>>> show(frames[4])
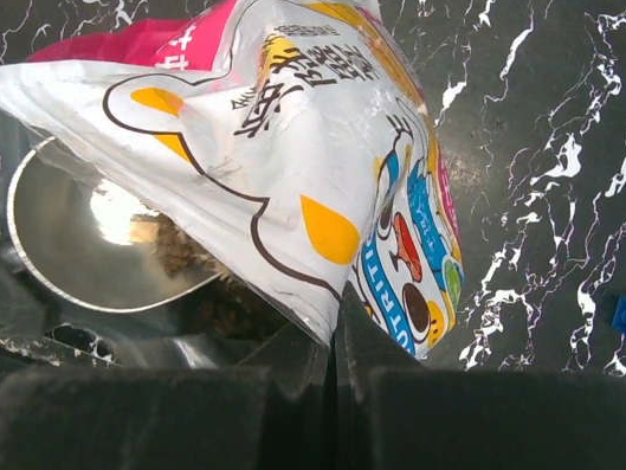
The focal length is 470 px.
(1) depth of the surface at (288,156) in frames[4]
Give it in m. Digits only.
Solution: 0.131
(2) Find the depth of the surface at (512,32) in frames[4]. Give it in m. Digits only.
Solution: 0.396
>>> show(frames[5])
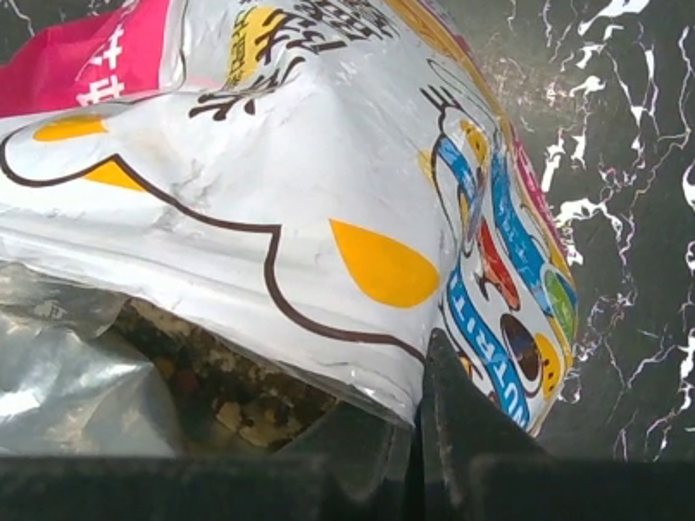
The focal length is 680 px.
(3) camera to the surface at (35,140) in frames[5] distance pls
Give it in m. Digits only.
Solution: 0.134
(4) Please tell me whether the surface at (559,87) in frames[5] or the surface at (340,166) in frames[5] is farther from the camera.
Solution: surface at (559,87) in frames[5]
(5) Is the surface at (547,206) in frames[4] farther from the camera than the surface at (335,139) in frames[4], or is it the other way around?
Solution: surface at (547,206) in frames[4]
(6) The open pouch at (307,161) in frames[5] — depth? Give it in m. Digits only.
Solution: 0.130
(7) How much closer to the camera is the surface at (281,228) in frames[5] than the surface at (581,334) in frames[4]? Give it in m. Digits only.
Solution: 0.321
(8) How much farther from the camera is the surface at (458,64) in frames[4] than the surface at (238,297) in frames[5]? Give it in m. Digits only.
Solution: 0.289
